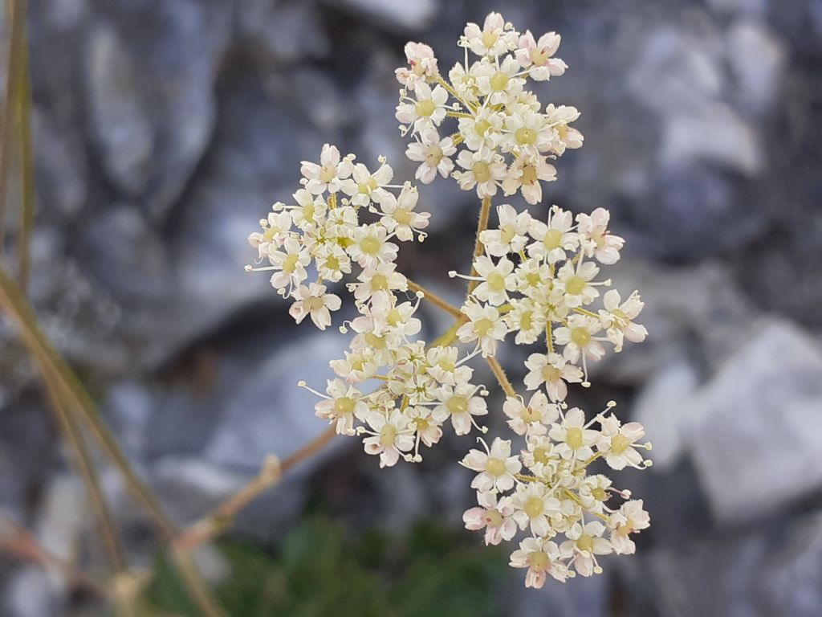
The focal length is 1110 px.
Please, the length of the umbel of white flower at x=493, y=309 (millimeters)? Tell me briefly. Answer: At full length, the umbel of white flower at x=493, y=309 measures close to 29 millimetres.
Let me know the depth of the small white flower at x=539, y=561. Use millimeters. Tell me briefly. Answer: The z-distance from the camera to the small white flower at x=539, y=561 is 59 millimetres.
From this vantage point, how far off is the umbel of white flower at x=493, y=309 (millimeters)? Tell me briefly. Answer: Measured from the camera, the umbel of white flower at x=493, y=309 is 58 millimetres away.
